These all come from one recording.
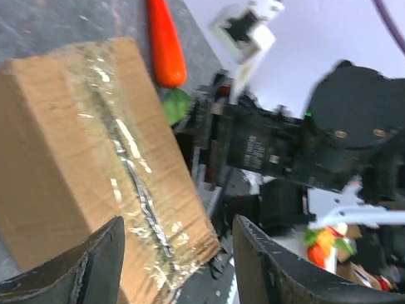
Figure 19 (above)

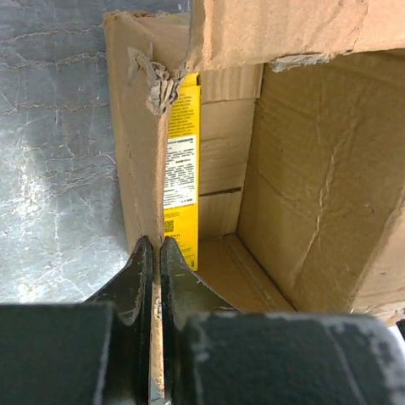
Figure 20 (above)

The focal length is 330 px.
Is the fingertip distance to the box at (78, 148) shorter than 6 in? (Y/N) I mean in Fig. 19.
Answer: Y
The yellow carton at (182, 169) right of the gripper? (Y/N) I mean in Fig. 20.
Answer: Y
